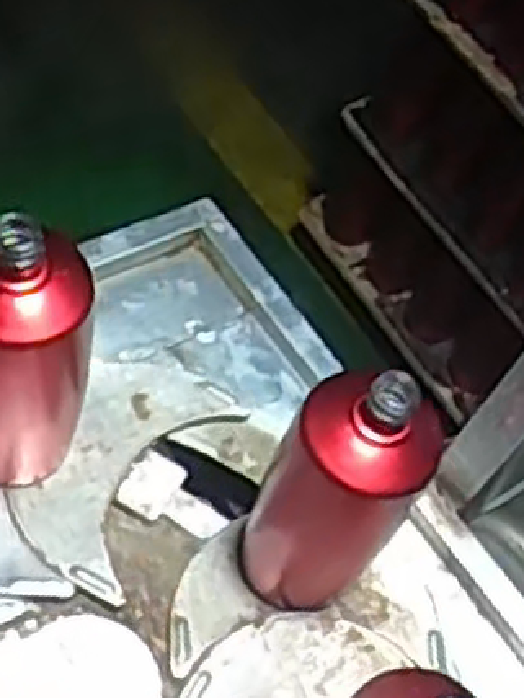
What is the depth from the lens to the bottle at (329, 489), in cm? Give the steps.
Edges: (405, 373), (275, 607)
Physical span parallel to the image plane ≈ 15.4 cm
Span in the image = sqrt((405 - 275)^2 + (607 - 373)^2) = 268 px
Focal length ≈ 1180 px
Depth = focal length * physical span / span in the image = 1180 * 15.4 / 268 = 67.8 cm
